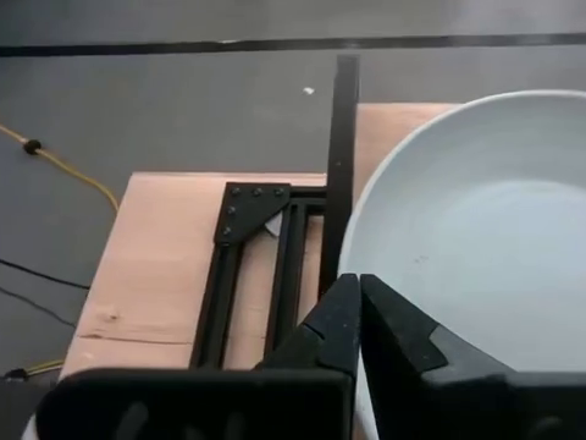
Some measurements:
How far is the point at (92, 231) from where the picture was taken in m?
1.47
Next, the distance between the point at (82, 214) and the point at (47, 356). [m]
0.50
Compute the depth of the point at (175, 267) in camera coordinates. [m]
0.36
